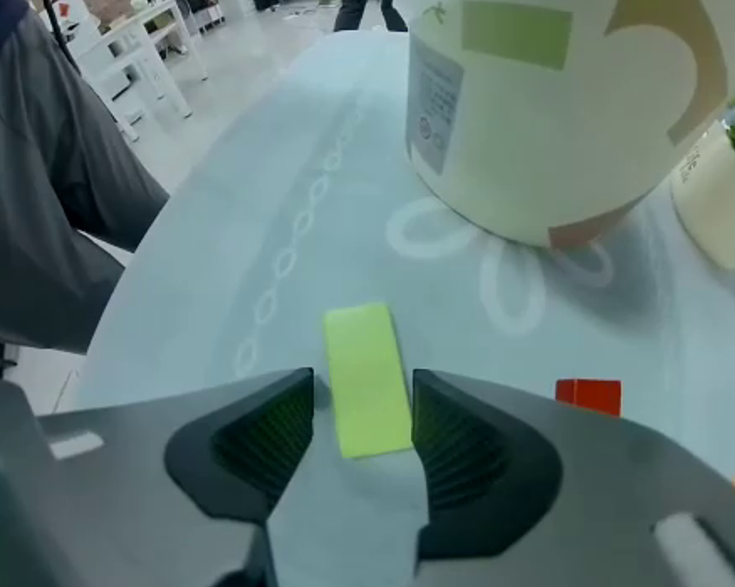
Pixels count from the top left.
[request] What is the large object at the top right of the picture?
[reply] A whitish round container
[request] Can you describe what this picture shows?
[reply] A gripper's two dark jaws are on either side of a light green block on a pale blue surface, with a large whitish container, a small red object and a person's legs also in view.
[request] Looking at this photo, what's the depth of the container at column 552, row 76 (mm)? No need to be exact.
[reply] 50
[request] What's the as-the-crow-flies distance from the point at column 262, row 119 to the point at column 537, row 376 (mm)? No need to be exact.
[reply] 271
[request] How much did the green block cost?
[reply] Can't tell from the photo
